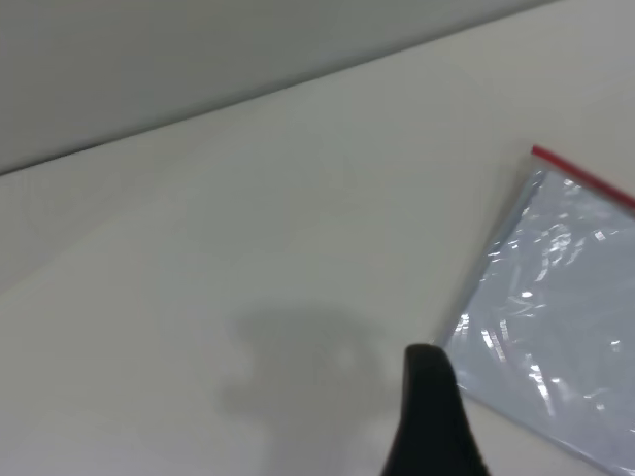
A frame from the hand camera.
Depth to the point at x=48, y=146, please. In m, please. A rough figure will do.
~0.61 meters
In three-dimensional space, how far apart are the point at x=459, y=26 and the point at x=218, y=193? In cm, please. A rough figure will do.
~30 centimeters
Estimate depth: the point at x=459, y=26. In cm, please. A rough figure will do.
~64 centimeters
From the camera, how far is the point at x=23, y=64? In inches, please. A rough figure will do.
~19 inches
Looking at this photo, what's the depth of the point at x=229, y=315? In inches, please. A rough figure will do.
~24 inches
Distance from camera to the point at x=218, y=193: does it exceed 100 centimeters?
no
